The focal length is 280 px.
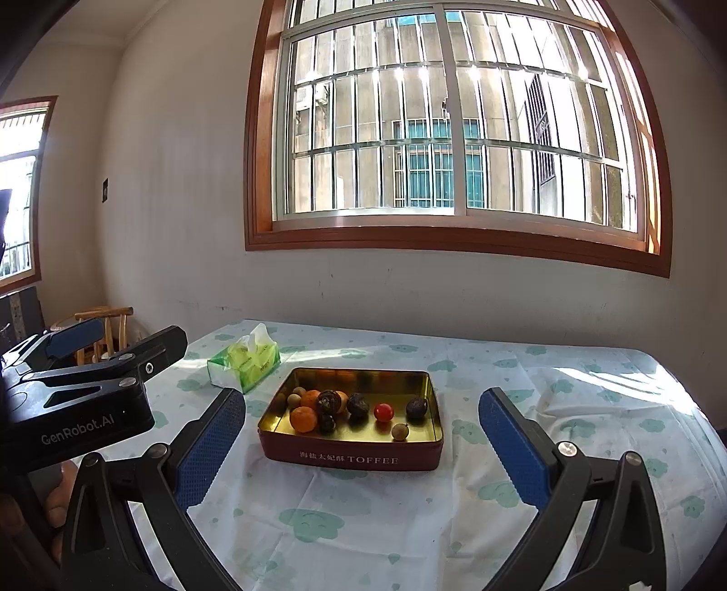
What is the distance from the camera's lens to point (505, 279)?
71.7 centimetres

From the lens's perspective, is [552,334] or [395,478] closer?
[395,478]

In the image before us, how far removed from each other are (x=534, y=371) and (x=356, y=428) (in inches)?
15.08

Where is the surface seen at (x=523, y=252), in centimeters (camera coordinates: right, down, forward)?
(44.7, -15.9, 67.2)

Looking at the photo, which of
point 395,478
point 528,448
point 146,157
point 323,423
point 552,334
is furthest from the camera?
point 146,157

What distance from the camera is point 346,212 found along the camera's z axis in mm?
960

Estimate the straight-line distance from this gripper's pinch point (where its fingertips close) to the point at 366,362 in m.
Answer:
0.479

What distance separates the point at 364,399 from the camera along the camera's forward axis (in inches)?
16.76

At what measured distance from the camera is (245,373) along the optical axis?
18.50 inches

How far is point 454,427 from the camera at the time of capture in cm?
37.7

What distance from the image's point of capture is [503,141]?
0.779 metres

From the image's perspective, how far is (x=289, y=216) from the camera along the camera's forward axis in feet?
3.450

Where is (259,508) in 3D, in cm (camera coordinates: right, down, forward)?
(-11.6, 22.6, 24.2)

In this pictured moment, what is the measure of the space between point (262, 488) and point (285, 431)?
0.113 metres

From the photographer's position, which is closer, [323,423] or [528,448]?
[528,448]

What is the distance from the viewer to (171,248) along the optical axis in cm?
119.8

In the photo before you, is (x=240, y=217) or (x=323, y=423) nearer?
(x=323, y=423)

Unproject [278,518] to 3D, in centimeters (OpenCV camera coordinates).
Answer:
(-9.2, 22.8, 23.3)

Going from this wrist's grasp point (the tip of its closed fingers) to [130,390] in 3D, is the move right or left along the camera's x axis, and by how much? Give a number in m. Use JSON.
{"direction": "left", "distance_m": 0.084}

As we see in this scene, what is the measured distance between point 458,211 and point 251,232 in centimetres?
73.8

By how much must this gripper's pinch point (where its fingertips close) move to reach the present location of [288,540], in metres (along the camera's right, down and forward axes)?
(-0.076, 0.200, 0.077)

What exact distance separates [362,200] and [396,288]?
41.7 centimetres

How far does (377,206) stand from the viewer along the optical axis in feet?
3.213

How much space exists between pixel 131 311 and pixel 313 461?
1169 mm

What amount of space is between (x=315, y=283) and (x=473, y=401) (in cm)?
65.5

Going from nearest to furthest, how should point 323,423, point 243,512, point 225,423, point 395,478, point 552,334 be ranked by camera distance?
point 225,423 < point 243,512 < point 395,478 < point 323,423 < point 552,334

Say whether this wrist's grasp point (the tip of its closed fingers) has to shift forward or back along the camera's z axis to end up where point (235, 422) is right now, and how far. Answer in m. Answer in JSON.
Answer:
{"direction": "back", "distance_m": 0.030}
